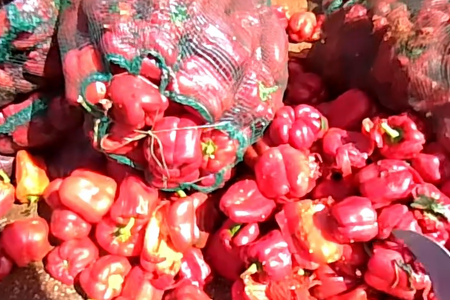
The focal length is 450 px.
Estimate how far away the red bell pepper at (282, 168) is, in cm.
76.2
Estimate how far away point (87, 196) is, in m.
0.843
